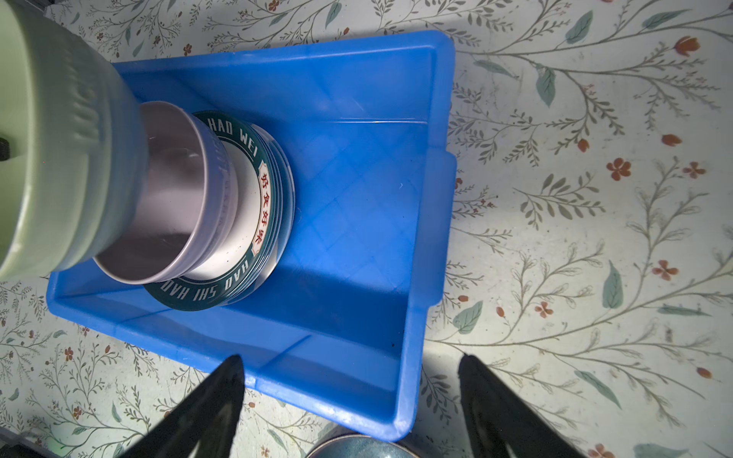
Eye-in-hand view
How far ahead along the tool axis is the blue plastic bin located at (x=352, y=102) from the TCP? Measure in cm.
The blue plastic bin located at (x=352, y=102): 20.9 cm.

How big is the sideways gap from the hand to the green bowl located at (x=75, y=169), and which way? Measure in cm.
For the green bowl located at (x=75, y=169): 14.7 cm to the left.

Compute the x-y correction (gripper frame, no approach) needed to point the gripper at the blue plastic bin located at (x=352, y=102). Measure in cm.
The in-plane displacement from the gripper axis to the blue plastic bin located at (x=352, y=102) amounts to 0.3 cm to the right and 7.3 cm up.

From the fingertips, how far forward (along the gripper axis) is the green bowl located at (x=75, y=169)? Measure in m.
Around 0.075 m to go.

